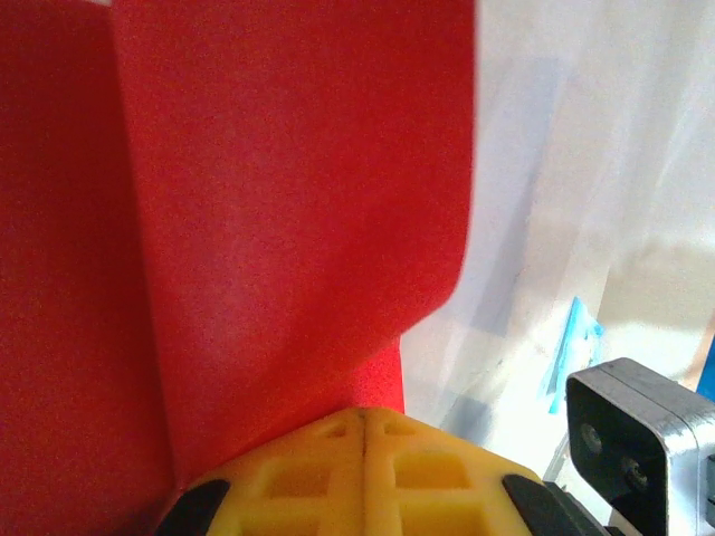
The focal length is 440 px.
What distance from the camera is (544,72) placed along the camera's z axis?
15.4cm

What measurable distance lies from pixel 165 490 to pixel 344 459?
0.03 meters

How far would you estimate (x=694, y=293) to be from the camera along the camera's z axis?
1.788 feet

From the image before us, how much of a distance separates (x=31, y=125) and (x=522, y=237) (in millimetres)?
169

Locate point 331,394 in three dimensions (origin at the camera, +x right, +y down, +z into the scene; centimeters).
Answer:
(-0.5, 2.5, 8.5)

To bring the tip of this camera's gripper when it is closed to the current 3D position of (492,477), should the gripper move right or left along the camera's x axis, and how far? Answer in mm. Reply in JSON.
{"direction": "right", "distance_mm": 18}

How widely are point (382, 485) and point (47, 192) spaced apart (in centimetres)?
5.5

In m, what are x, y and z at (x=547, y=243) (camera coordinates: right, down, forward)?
(0.096, -0.012, 0.221)

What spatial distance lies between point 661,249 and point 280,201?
2.082 ft

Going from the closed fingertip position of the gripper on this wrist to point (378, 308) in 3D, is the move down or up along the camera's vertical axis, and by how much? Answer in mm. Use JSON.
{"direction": "up", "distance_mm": 26}

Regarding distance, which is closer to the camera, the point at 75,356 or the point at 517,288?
the point at 75,356

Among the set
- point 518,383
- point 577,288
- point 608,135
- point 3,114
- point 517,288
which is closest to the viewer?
point 3,114

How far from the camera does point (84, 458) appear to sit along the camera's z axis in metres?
0.05

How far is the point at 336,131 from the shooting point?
7.2cm

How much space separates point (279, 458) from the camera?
0.07m

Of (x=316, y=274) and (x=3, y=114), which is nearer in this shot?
(x=3, y=114)

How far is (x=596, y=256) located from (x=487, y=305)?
0.937ft

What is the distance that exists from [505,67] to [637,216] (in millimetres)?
546

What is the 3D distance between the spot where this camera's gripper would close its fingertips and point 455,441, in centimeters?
2.5

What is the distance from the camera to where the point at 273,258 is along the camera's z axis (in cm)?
6.6

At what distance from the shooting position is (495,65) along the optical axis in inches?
4.68

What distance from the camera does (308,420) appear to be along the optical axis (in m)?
0.08

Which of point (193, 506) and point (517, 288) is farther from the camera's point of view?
point (517, 288)

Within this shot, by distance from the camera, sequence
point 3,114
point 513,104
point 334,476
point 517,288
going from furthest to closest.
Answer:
point 517,288 → point 513,104 → point 334,476 → point 3,114

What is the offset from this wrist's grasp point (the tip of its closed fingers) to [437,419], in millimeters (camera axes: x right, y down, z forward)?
(25, 16, 54)

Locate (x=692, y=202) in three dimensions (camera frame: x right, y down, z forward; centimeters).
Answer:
(40.9, -7.9, 53.3)

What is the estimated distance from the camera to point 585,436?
0.15m
